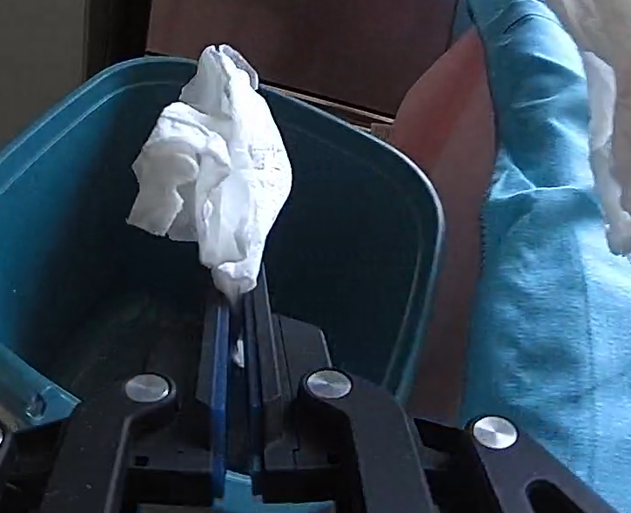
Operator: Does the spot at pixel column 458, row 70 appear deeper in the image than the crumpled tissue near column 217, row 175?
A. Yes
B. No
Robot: A
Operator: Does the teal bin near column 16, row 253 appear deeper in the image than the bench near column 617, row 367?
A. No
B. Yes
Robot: B
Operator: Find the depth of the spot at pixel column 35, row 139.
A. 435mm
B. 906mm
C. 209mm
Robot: C
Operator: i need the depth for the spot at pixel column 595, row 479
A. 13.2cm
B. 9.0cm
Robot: A
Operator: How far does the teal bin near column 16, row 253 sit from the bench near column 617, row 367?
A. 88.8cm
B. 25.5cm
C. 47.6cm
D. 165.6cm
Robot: B
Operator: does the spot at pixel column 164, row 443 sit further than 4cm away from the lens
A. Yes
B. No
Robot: A
